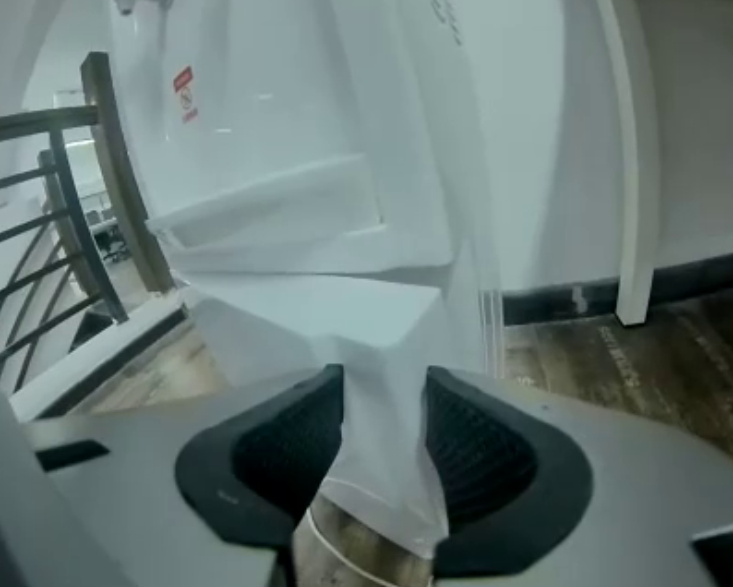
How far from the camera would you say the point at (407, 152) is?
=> 10.1 centimetres.
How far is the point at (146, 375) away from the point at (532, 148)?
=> 124.1 centimetres.
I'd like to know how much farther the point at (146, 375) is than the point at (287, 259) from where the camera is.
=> 65.6 centimetres.
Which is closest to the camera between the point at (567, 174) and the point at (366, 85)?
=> The point at (366, 85).
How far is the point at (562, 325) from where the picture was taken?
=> 55.3 centimetres.
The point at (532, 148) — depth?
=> 41.3 centimetres.
